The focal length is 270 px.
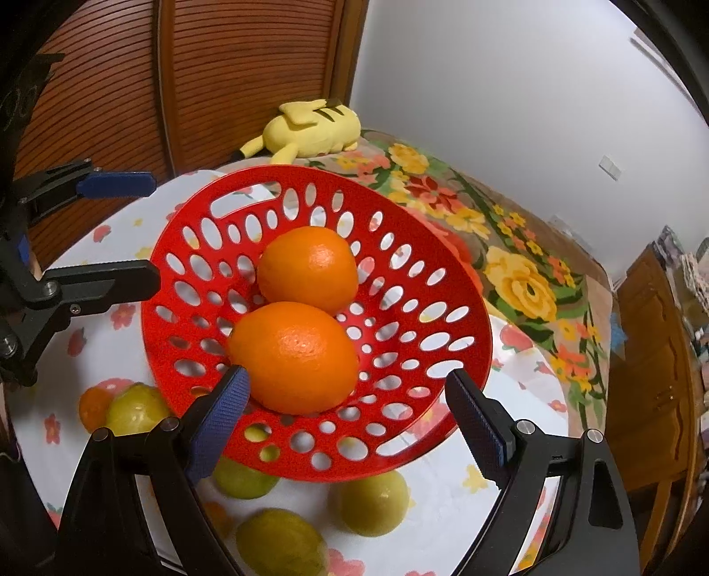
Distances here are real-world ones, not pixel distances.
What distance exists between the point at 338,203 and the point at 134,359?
0.834 ft

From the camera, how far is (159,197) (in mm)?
330

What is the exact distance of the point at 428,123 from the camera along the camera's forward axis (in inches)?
64.15

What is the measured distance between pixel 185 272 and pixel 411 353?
190 mm

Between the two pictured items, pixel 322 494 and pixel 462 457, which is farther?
pixel 462 457

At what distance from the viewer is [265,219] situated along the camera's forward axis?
0.24m

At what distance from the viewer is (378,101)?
5.583 ft

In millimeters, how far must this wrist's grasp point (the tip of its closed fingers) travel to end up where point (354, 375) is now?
49

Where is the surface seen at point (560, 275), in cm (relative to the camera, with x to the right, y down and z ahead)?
(81.5, -7.0, 81.1)

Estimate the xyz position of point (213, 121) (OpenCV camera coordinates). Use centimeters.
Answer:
(-42.2, -54.2, 65.8)

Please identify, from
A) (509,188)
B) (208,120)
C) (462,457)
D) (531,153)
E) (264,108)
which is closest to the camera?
(462,457)

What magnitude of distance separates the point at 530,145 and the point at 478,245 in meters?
1.19

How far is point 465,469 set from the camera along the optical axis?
0.612 ft

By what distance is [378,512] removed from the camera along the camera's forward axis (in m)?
0.13

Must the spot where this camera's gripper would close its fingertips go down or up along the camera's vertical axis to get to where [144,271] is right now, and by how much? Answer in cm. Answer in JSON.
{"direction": "up", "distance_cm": 4.5}

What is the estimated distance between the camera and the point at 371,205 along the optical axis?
24.5cm

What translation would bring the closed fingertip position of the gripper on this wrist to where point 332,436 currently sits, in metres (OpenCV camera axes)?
(-0.011, 0.050, 0.020)

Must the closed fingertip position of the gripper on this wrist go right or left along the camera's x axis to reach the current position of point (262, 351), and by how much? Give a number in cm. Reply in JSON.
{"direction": "left", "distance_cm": 5.0}

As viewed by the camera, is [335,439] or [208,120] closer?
[335,439]

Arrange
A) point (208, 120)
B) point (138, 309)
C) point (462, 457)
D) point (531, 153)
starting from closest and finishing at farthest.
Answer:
point (462, 457)
point (138, 309)
point (208, 120)
point (531, 153)

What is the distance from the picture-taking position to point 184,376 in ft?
0.46

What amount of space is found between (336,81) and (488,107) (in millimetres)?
1060

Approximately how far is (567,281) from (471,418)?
3.536ft

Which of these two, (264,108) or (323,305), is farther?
(264,108)

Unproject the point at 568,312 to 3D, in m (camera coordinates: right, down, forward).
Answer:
(0.756, 0.063, 0.705)

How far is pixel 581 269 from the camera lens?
2.804ft

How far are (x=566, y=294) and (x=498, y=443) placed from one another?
102.3 centimetres
